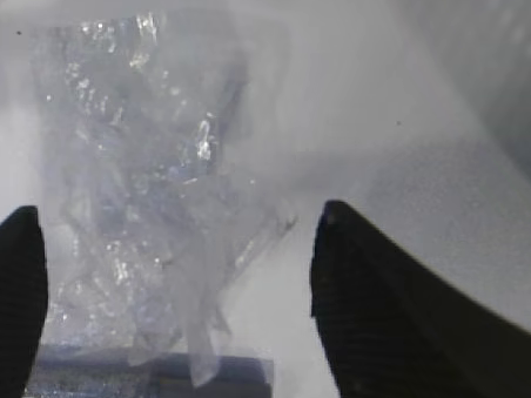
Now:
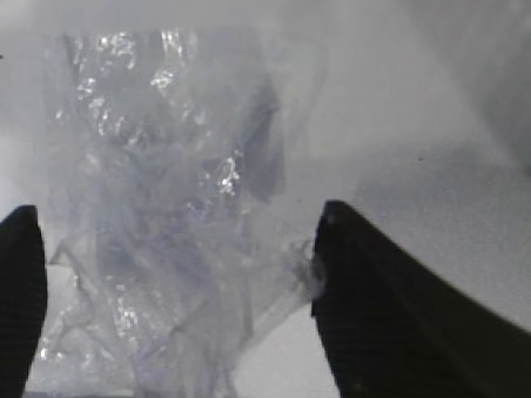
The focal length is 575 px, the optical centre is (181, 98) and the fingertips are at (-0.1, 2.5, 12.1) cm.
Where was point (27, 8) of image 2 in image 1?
out of view
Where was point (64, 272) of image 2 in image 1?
[64, 230]
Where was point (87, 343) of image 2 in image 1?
[90, 297]
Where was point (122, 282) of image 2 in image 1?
[116, 237]
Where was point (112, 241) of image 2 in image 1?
[104, 201]
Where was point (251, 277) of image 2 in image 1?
[230, 224]
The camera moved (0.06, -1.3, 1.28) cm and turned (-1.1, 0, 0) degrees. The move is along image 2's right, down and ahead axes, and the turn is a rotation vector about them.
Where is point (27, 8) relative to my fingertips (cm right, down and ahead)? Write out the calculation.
Match in image 1: out of view, so can't triangulate
Estimated depth ≈ 13.9 cm
Right of the camera = (x − centre x) × depth / focal length = (27 − 181) × 13.9 / 575 = -3.7 cm
Down from the camera = (y − centre y) × depth / focal length = (8 − 98) × 13.9 / 575 = -2.2 cm
Offset = (right, down, depth) − fingertips = (-3.7, -2.2, 13.9) − (-0.1, 2.5, 12.1) = (-3.6, -4.7, 1.8) cm
Between the fingers? no
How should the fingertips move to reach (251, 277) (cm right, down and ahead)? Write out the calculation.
Match in image 1: (230, 224)
Lens distortion: small
With the camera's turn undone = (230, 224) rotated by (1.1, 0, 0) degrees = (230, 212)
Parallax in y = 212 − 277 = -65 px
Pixels from centre = 212 − 98 = 114 px
Depth = (focal length × move down − pixels from centre × move ahead) / parallax = (575 × (-1.3) − 114 × 1.28) / (-65) = (-747.5 − 145.92) / (-65) = -893.42 / (-65) = 13.7 cm
Right of the camera = (x − centre x) × depth / focal length = (251 − 181) × 13.7 / 575 = 1.7 cm
Down from the camera = (y − centre y) × depth / focal length = (277 − 98) × 13.7 / 575 = 4.3 cm
Offset = (right, down, depth) − fingertips = (1.7, 4.3, 13.7) − (-0.1, 2.5, 12.1) = (1.8, 1.8, 1.6) cm
Between the fingers? no
